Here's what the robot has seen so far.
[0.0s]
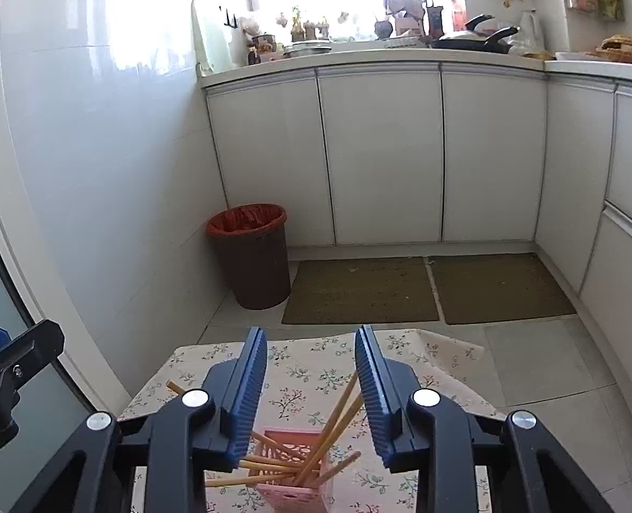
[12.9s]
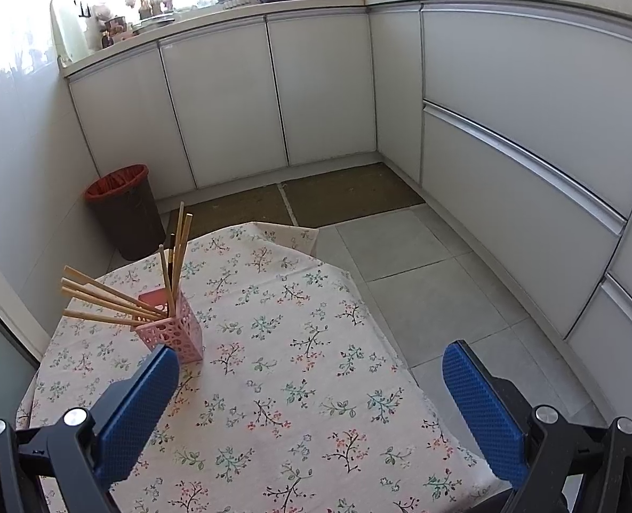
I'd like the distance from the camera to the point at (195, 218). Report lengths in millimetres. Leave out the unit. 1278
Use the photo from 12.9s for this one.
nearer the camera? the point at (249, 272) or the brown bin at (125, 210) point at (249, 272)
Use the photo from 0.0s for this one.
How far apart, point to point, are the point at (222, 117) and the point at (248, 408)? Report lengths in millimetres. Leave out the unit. 1146
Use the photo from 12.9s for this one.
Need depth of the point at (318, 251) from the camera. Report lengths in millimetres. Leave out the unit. 1047
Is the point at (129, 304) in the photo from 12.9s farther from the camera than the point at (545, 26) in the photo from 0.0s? no
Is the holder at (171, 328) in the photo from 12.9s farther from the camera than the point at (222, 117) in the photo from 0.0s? no
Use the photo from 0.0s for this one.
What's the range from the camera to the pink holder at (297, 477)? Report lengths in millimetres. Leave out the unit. 295
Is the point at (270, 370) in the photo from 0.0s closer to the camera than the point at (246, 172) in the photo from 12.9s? yes
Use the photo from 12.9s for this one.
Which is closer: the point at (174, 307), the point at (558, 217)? point at (174, 307)
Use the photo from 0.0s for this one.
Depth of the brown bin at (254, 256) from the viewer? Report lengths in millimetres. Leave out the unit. 1000
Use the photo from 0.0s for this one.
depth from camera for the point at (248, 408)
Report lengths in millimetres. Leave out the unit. 84
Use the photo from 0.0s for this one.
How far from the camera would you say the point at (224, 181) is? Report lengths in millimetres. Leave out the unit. 1180
